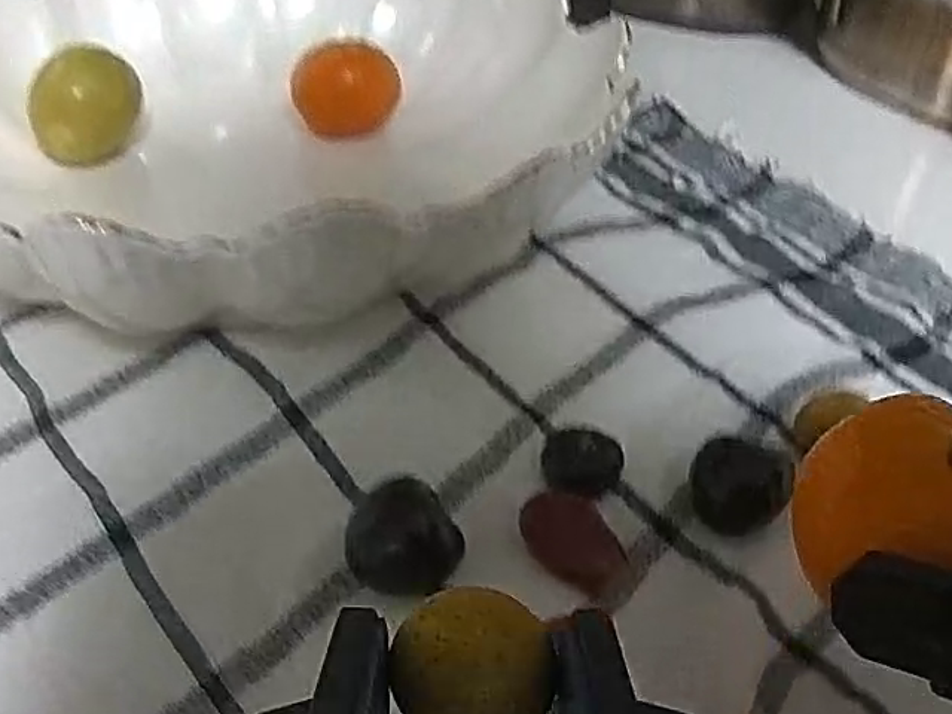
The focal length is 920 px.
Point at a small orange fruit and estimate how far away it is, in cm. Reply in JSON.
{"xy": [345, 88], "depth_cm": 35.2}
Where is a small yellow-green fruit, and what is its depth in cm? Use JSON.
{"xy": [472, 665], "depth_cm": 11.3}
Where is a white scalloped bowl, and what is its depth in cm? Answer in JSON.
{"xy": [246, 264], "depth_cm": 22.1}
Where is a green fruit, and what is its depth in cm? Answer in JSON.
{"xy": [85, 103], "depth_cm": 31.9}
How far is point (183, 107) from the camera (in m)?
0.38
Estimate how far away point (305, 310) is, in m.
0.25
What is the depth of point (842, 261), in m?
0.35
